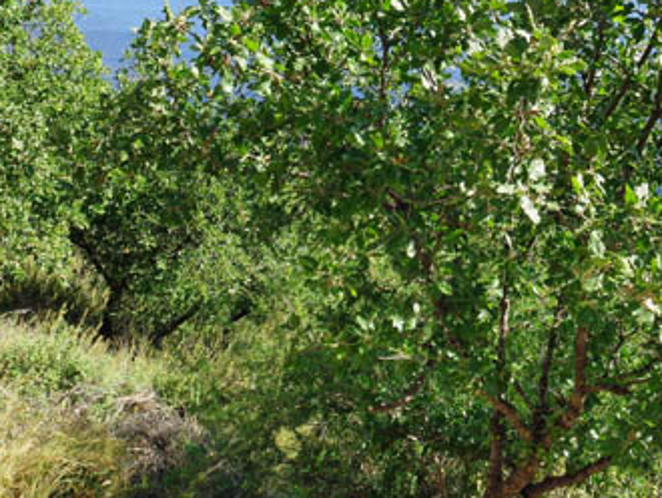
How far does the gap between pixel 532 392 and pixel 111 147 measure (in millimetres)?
2609

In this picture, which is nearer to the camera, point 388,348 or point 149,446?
point 388,348

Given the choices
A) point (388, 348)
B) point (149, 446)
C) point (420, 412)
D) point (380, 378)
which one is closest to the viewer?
point (388, 348)

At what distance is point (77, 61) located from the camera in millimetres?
11289

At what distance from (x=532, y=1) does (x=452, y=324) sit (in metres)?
1.40

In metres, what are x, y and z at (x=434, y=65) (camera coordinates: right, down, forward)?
(0.43, -0.76, 3.51)

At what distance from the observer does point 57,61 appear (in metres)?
11.0

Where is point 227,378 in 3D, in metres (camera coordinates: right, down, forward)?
(-1.10, 1.38, 9.00)

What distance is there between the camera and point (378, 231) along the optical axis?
3.42m

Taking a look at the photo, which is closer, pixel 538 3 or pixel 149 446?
pixel 538 3

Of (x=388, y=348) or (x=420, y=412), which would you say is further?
(x=420, y=412)

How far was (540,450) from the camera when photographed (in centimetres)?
409

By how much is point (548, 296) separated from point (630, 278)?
2.95ft

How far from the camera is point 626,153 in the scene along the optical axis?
367 cm

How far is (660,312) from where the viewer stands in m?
2.68

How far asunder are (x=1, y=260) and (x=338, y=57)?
5.38 metres

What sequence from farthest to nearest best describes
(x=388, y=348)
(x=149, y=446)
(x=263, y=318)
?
(x=263, y=318)
(x=149, y=446)
(x=388, y=348)

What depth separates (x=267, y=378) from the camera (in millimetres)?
6647

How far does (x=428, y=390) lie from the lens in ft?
14.7

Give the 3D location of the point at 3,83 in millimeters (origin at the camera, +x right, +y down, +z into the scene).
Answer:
(-3019, -1520, 7934)

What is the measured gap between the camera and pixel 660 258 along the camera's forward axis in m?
2.73

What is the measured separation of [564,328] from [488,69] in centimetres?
179

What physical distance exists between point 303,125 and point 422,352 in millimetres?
1084
